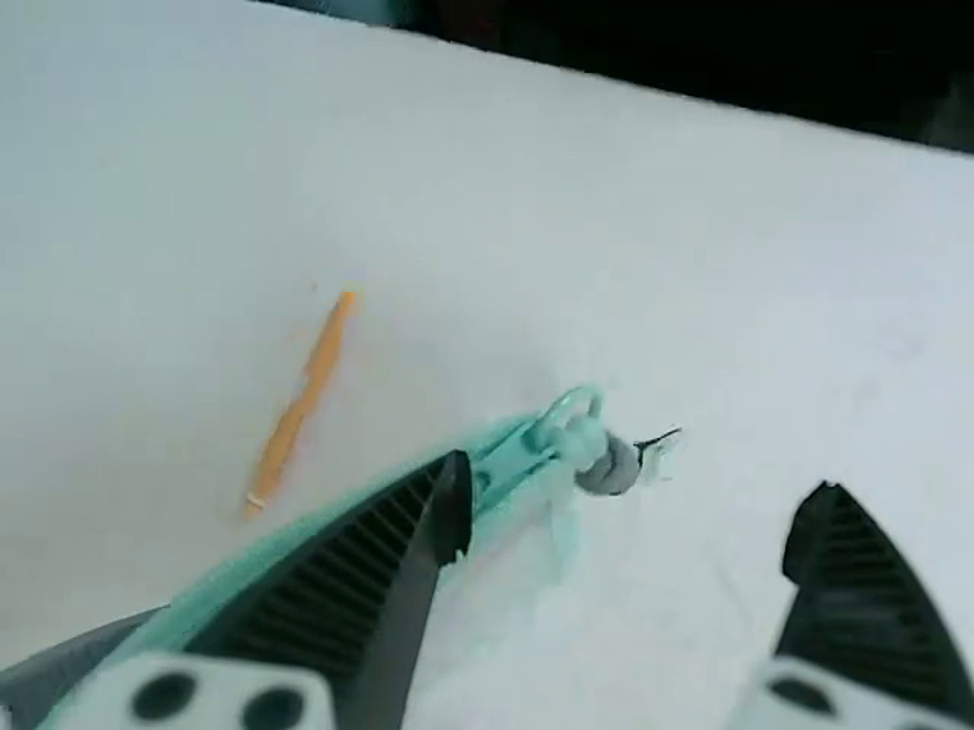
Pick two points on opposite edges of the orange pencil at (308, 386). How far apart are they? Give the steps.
Actual size ≈ 12.7 cm
Edge pixels: (247, 519), (351, 294)
Size in the image = √((351 - 247)² + (519 - 294)²) = 248 px
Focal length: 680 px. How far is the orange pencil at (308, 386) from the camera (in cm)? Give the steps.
Depth = focal length · actual size / size in the image = 680 · 12.7 / 248 = 34.8 cm
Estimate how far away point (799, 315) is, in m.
0.35
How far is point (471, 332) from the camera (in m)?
0.36
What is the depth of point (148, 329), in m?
0.38
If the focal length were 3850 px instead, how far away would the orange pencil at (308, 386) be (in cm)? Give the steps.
Depth = focal length · actual size / size in the image = 3850 · 12.7 / 248 = 197.2 cm
